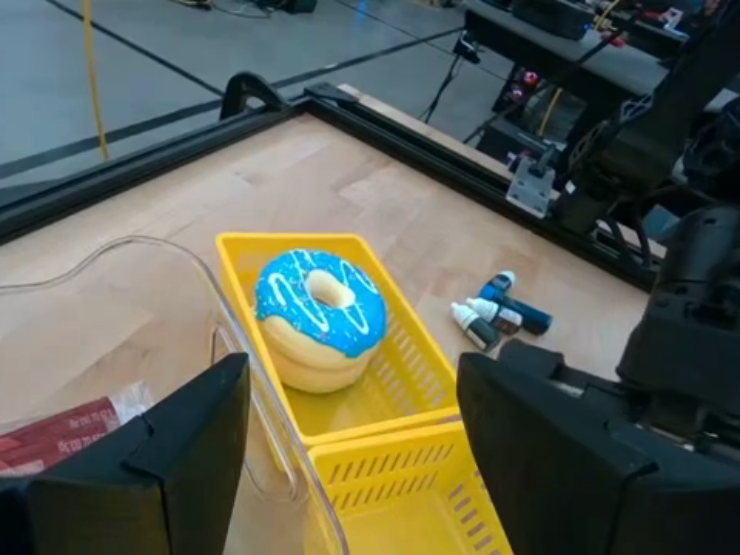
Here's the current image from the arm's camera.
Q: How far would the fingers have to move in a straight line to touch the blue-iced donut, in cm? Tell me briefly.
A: Close to 17.4 cm.
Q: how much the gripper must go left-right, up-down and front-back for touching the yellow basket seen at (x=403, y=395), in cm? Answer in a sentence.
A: The yellow basket seen at (x=403, y=395) is 5.0 cm to the right, 11.7 cm down and 17.4 cm forward.
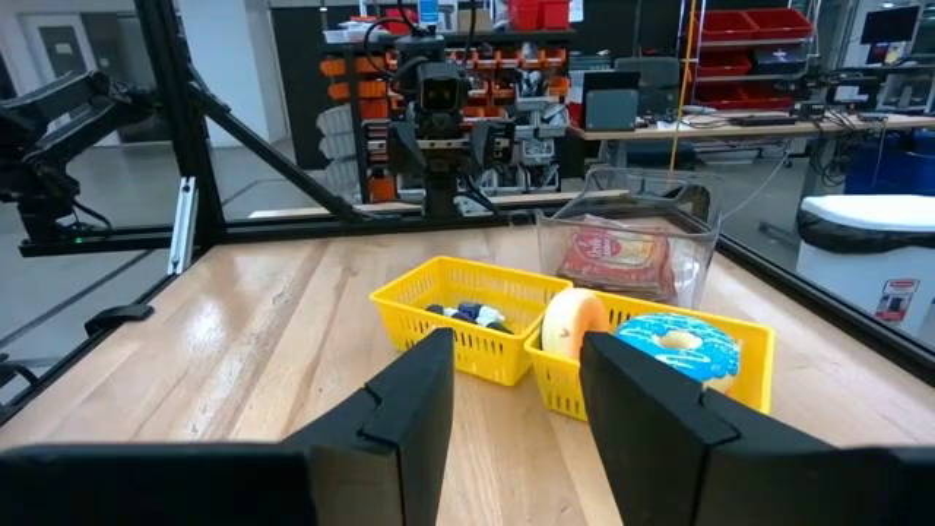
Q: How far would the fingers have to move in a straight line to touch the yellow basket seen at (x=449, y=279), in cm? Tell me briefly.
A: Close to 37.9 cm.
